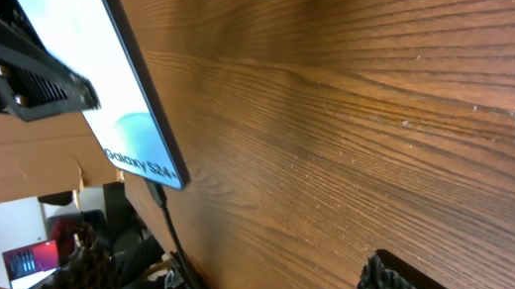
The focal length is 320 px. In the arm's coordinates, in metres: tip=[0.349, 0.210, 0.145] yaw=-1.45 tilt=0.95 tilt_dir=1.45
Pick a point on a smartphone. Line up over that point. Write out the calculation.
Smartphone: pixel (68, 3)
Going straight down, the gripper lands at: (466, 171)
Offset right in the image ≈ -0.104 m
Offset up in the image ≈ 0.085 m
Image right, in the arm's axes = (cos(yaw), sin(yaw)) = (cos(-1.45), sin(-1.45)) = (0.121, -0.993)
Image up, in the arm's axes = (-sin(yaw), cos(yaw)) = (0.993, 0.121)
Move = offset right · image right + offset up · image up = -0.104 · (0.121, -0.993) + 0.085 · (0.993, 0.121) = (0.072, 0.114) m
New position = tip + move = (0.349, 0.210) + (0.072, 0.114) = (0.421, 0.324) m
Distance to move = √(0.072² + 0.114²) = 0.135 m
Lined up before moving (within 0.02 m)? 0.135 ≥ 0.02, so no
